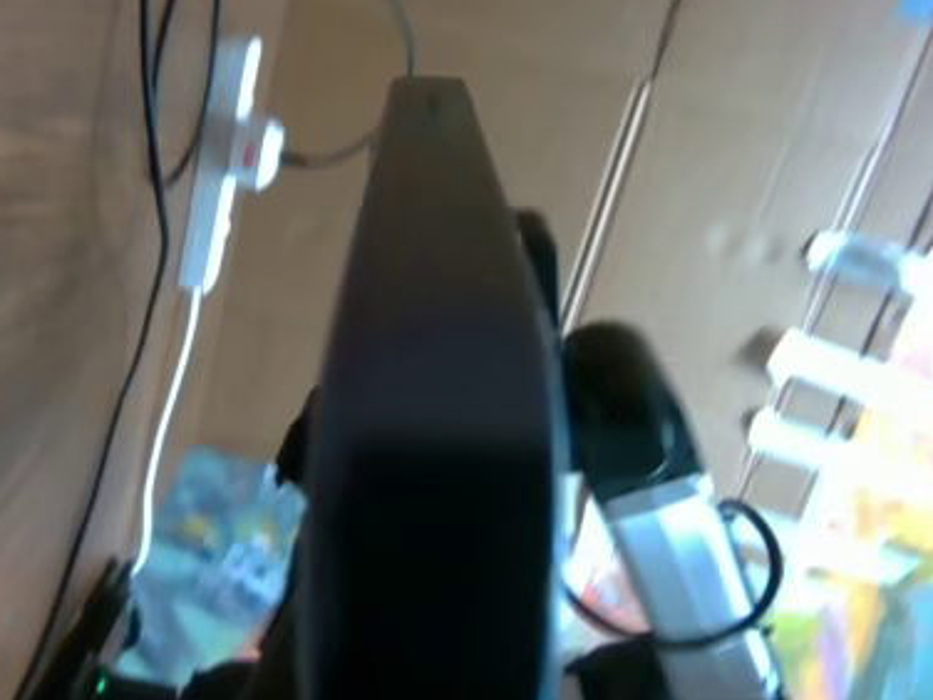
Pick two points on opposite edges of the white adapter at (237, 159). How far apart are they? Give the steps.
True size ≈ 20.6 cm
Opposite edges: (217, 279), (259, 39)
Size in pixels = √((259 − 217)² + (279 − 39)²) = 244 px
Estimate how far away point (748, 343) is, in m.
1.068
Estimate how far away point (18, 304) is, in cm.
33.3
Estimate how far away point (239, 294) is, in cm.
104.7
